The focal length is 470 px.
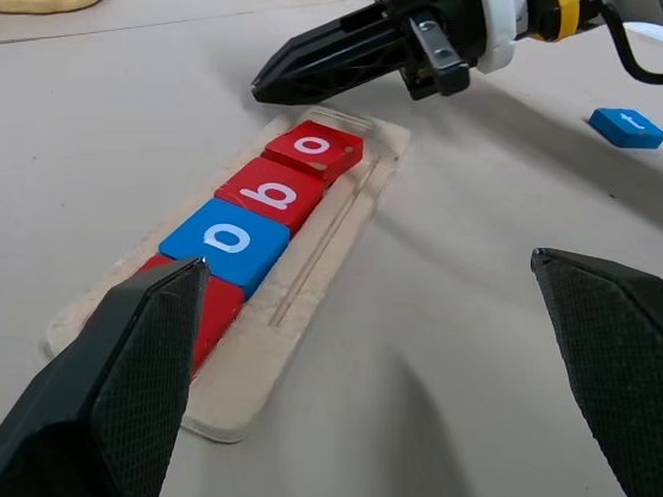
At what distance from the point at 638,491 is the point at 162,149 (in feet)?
0.685

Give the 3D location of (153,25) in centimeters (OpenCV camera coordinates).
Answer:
(-12.6, -15.8, 32.9)

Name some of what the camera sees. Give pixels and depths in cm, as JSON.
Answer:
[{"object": "loose blue block", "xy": [626, 126], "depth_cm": 28.6}]

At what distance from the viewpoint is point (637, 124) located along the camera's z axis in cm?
29.2

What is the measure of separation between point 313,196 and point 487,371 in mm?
91

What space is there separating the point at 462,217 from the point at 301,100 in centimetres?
10.0

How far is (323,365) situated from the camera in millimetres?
144

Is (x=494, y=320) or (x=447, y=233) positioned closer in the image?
(x=494, y=320)

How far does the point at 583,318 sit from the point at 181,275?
75 mm

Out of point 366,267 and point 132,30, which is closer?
point 366,267

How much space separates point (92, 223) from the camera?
0.174m

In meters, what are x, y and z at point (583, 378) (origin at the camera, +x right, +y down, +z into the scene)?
(0.045, 0.023, 0.084)

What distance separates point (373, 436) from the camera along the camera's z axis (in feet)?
0.425

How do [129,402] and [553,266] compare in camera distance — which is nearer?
[129,402]

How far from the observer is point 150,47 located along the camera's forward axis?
0.984 feet

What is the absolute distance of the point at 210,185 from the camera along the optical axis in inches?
7.76

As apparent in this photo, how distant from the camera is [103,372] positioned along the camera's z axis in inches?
2.41

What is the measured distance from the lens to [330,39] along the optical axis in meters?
0.221
